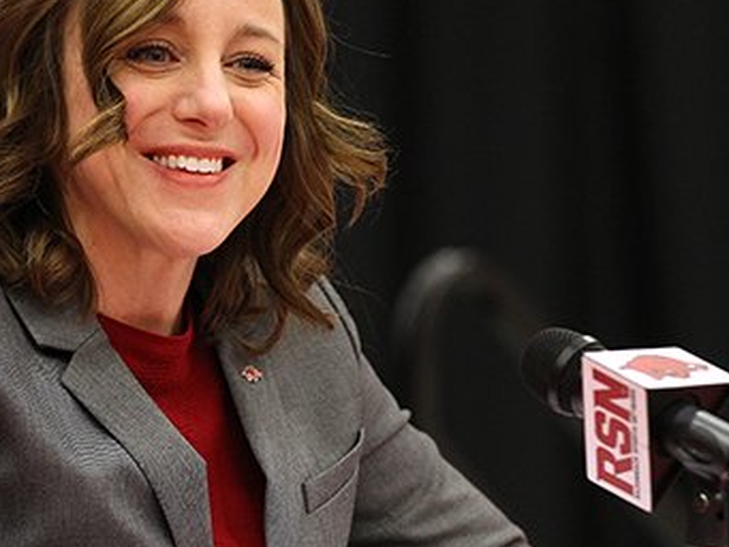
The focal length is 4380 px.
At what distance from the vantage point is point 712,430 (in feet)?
11.7

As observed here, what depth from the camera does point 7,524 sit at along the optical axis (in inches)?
179

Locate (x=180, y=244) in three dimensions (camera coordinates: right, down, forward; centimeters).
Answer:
(-20, -3, 483)

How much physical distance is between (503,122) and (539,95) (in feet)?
0.39

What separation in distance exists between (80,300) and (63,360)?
5.1 inches

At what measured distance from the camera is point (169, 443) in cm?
465

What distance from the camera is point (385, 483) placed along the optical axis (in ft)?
17.6

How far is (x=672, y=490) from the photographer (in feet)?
12.4

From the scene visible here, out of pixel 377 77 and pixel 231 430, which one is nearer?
pixel 231 430

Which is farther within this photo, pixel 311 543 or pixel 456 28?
pixel 456 28

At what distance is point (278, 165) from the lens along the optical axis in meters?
5.34

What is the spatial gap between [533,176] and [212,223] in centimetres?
510

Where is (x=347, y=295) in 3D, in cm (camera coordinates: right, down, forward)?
(-4, 5, 950)

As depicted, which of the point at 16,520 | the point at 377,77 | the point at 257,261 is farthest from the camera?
the point at 377,77

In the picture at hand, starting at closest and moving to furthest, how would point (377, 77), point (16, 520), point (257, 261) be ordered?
point (16, 520) → point (257, 261) → point (377, 77)

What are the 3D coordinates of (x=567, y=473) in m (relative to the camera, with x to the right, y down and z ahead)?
(0.47, 0.46, 10.17)

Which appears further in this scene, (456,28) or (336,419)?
(456,28)

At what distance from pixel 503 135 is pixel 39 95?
5057 millimetres

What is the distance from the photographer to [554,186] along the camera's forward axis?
10031 millimetres

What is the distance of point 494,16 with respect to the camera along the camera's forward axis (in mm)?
9852

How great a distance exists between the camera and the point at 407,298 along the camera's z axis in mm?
8799

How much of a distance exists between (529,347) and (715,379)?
0.42 metres

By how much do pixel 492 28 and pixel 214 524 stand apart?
507 centimetres
